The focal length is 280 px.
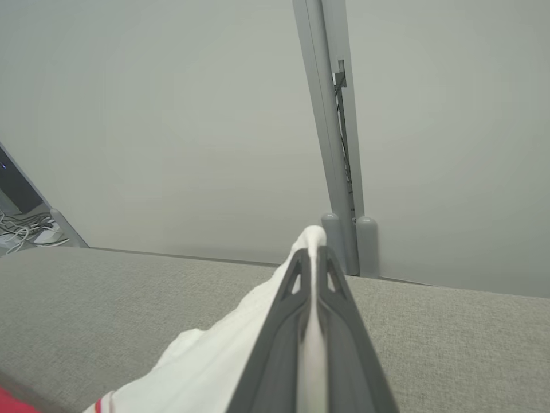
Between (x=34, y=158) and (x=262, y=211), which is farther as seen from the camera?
(x=34, y=158)

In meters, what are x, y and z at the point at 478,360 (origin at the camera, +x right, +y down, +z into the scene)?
(0.130, 0.099, 0.159)

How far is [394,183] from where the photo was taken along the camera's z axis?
0.465m

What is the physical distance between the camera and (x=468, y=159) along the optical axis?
1.268ft

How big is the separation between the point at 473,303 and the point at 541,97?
290 mm

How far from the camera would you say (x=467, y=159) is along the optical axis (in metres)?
0.387

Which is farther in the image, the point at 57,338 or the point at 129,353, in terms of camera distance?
the point at 57,338

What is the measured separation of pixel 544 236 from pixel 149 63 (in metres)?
0.747

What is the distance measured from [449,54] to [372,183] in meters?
0.215

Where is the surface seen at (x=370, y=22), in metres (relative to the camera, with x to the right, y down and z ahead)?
(0.123, -0.238, 0.368)

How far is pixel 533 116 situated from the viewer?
0.324 meters

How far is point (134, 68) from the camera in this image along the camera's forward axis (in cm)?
59.6

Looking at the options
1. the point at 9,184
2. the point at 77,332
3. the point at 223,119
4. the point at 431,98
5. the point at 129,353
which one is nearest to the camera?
the point at 129,353

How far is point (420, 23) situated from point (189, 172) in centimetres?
53.3

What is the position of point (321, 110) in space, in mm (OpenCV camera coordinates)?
(75, -156, 470)

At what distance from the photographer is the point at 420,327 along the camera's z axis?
0.193m

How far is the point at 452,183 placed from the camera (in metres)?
0.416

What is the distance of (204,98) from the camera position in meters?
0.559

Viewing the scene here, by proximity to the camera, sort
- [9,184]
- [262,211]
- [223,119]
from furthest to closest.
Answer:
1. [9,184]
2. [262,211]
3. [223,119]

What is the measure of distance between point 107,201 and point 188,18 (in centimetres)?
59.8

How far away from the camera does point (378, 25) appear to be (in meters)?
0.364

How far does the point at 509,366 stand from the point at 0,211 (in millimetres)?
2077

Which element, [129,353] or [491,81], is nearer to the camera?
[129,353]
